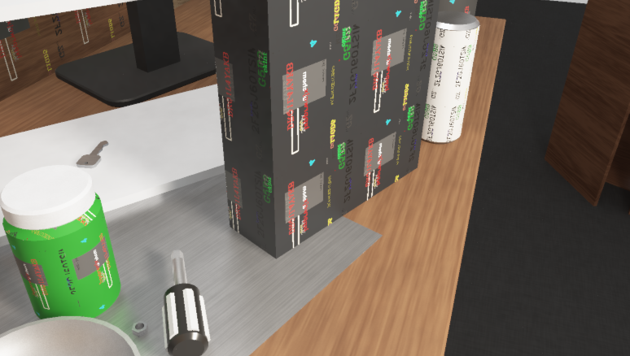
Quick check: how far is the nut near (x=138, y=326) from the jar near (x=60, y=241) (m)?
Straight-line distance, the nut near (x=138, y=326) to the jar near (x=60, y=241): 0.09 m.
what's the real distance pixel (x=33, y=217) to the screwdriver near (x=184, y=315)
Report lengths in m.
The Euclidean distance from pixel (x=33, y=217) to the screwdriver near (x=184, y=315) measures 0.11 m.
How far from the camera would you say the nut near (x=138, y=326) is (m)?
The range from the camera to the nut near (x=138, y=326) is 0.39 m.
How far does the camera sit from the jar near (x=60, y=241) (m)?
Along the camera's viewing axis, the jar near (x=60, y=241) is 0.35 m out.
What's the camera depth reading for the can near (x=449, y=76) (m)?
The can near (x=449, y=76) sits 0.57 m from the camera.
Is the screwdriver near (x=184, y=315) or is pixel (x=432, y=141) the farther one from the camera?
From the camera's viewpoint, the farther of the screwdriver near (x=184, y=315) and pixel (x=432, y=141) is pixel (x=432, y=141).
